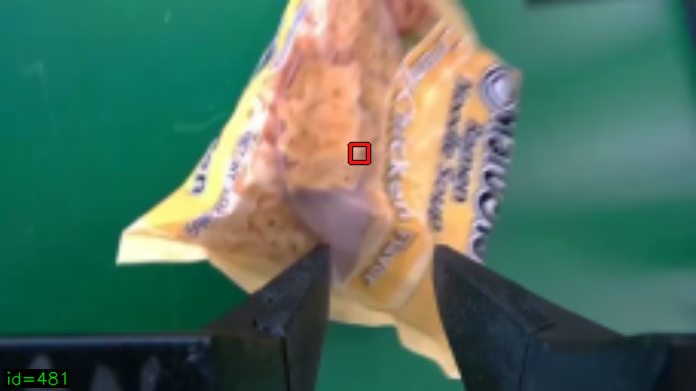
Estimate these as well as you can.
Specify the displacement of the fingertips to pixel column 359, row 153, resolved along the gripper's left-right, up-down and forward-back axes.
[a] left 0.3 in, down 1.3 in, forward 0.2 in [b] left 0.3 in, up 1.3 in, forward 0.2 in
b
